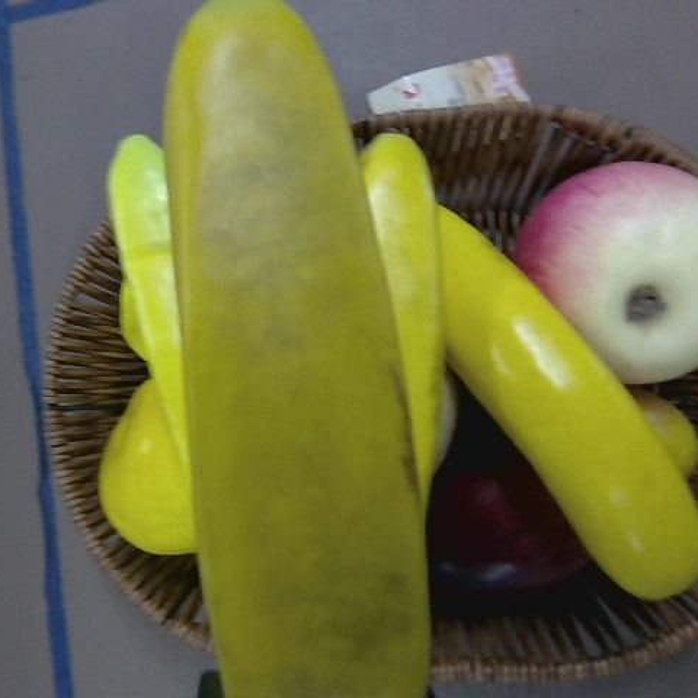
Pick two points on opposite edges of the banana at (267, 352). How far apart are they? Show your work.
Real size: about 4.0 cm
Edges: (183, 359), (396, 342)
Size in pixels = sqrt((396 - 183)^2 + (359 - 342)^2) = 214 px
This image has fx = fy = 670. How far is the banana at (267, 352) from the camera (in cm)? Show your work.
Distance from the camera = focal length * real size / size in pixels = 670 * 4.0 / 214 = 12.5 cm
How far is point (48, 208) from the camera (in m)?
0.36
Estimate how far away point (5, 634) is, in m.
0.34
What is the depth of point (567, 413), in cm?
20.6
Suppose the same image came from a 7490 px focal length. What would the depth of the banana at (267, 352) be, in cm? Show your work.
Distance from the camera = focal length * real size / size in pixels = 7490 * 4.0 / 214 = 140.0 cm
